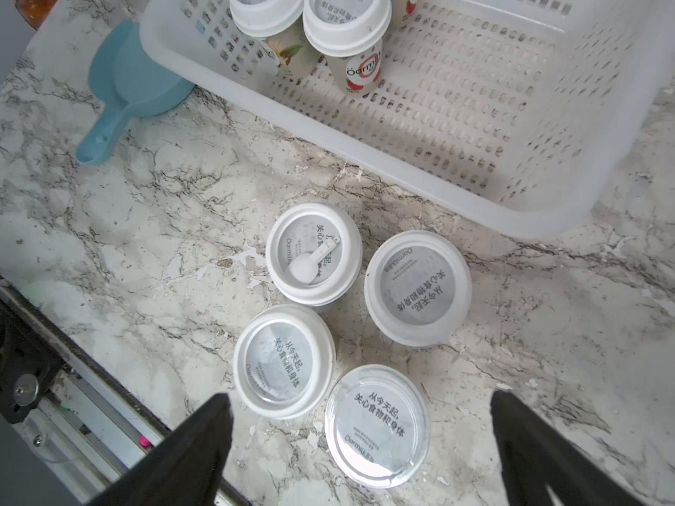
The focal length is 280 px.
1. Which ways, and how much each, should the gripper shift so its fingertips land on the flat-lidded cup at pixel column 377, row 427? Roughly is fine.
right 1 cm; down 9 cm; forward 6 cm
